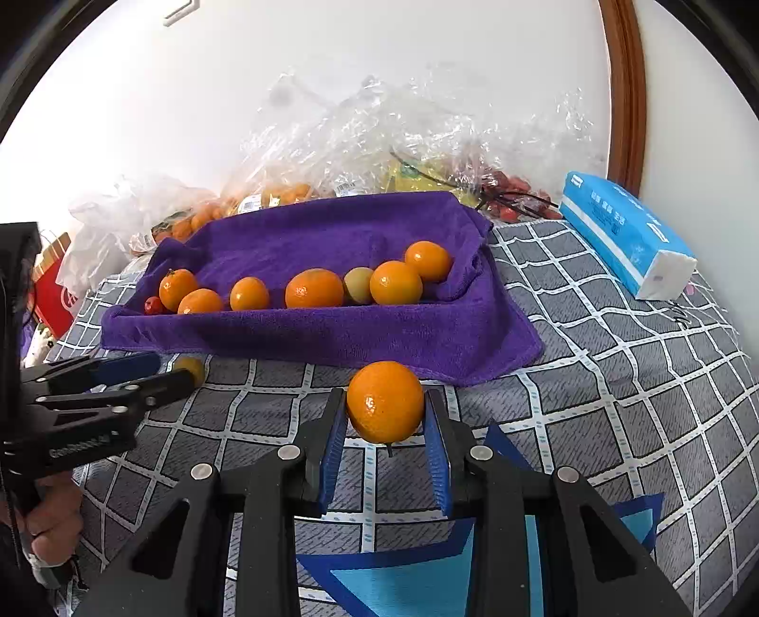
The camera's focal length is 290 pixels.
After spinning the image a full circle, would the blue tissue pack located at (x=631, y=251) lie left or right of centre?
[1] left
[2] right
[2]
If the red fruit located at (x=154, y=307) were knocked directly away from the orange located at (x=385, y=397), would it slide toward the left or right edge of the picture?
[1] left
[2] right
[1]
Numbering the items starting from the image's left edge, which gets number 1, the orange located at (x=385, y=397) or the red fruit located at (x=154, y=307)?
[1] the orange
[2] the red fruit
[2]
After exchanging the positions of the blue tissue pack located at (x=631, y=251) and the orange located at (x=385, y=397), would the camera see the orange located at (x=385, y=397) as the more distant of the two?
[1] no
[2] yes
[2]
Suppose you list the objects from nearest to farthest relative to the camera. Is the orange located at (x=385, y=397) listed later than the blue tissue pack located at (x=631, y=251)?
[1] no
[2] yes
[1]
